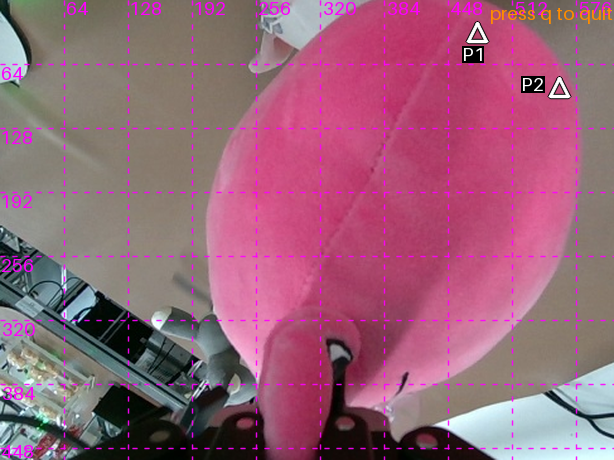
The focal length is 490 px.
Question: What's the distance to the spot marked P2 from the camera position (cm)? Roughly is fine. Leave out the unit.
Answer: 16

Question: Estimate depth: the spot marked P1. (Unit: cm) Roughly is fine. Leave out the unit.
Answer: 15

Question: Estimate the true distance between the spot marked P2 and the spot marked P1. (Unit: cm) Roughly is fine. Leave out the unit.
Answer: 3

